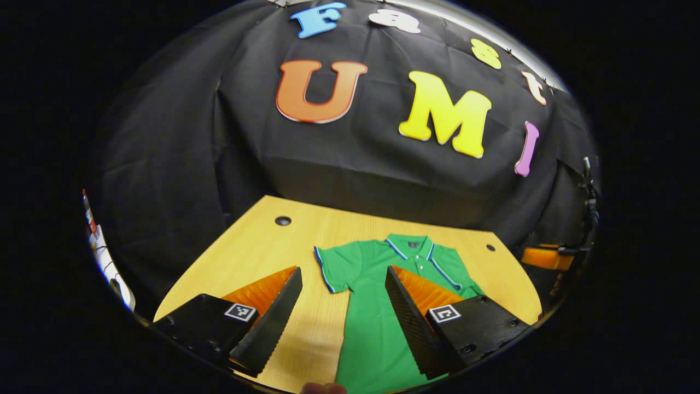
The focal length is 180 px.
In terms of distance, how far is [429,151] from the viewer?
0.527 meters

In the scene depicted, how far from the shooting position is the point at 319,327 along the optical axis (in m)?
0.222

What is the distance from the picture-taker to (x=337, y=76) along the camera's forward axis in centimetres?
44.2

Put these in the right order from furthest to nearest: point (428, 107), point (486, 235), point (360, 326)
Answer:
point (486, 235) → point (428, 107) → point (360, 326)

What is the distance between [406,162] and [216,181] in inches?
29.27

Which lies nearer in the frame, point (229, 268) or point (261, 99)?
point (229, 268)

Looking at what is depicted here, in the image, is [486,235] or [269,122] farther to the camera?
[486,235]

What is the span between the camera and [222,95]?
1.397 feet

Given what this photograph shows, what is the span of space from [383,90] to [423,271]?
2.042 ft

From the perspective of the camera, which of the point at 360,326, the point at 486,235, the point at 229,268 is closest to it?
the point at 360,326

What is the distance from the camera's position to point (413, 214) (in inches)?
24.99

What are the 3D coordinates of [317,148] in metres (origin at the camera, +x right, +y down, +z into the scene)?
(-0.103, -0.196, 0.550)

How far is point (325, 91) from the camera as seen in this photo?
46.9 centimetres

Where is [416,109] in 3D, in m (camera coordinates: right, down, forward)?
(0.225, -0.339, 0.471)

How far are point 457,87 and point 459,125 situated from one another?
0.577ft

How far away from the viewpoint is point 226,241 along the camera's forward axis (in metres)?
0.358

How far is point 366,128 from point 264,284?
0.542 meters

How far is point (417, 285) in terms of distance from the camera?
10.6cm

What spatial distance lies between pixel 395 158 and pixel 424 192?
0.173 meters

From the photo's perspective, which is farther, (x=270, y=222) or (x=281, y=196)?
(x=281, y=196)

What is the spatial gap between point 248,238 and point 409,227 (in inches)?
20.67

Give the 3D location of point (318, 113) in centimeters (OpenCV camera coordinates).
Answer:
(-10.0, -32.5, 50.0)

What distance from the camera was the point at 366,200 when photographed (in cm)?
62.3
